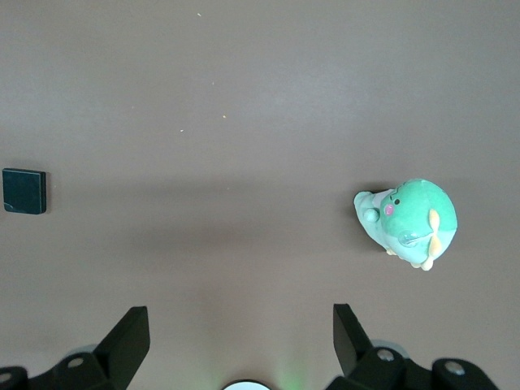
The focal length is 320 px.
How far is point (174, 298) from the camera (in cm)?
64.9
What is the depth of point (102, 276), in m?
0.64
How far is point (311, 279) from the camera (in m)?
0.63
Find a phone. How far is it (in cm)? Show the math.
Location: (25, 191)
Edges: (24, 170), (24, 213)
Apparent size = 213 - 170 = 43 px
Actual size ≈ 8.4 cm
Depth = focal length × actual size / apparent size = 320 × 8.4 / 43 = 62.5 cm
